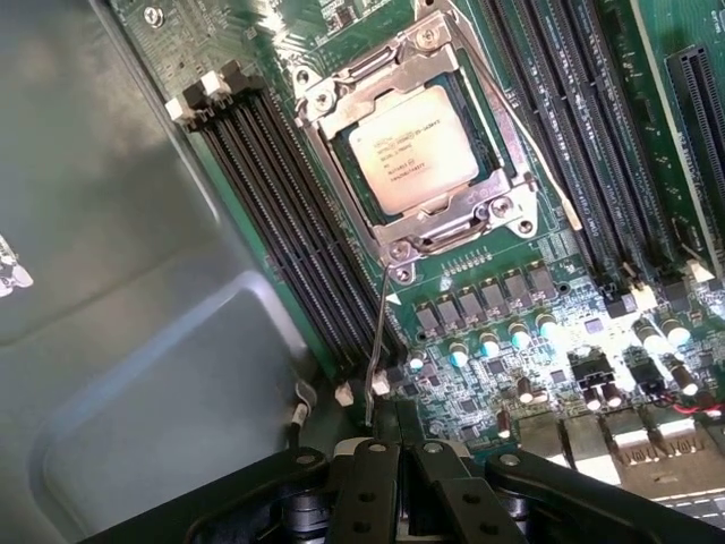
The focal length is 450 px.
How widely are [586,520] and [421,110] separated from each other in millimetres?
141

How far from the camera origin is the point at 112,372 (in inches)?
5.17

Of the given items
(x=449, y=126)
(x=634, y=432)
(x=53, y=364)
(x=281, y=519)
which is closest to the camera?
(x=281, y=519)

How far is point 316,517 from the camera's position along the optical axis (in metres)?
0.096

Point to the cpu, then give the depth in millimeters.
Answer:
(412,150), 176 millimeters

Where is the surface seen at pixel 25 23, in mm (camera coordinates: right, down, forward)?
(-115, -87, 152)

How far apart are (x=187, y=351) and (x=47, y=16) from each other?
13.3 centimetres

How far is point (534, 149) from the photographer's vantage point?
17.1cm

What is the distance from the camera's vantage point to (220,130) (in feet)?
0.649

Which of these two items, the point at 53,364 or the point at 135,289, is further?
the point at 135,289

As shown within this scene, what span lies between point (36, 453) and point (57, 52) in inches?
5.45

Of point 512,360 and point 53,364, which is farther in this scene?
point 512,360

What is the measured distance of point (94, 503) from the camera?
0.111 m

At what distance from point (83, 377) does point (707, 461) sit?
229 millimetres

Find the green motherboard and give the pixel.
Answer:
(534, 283)

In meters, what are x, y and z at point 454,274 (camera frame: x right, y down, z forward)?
(0.041, -0.001, 0.199)

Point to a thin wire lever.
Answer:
(378,339)

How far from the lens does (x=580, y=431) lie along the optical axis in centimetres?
19.9

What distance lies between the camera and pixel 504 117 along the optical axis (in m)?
0.168

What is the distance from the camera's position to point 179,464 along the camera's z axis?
0.139 meters

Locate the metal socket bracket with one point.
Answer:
(340, 108)
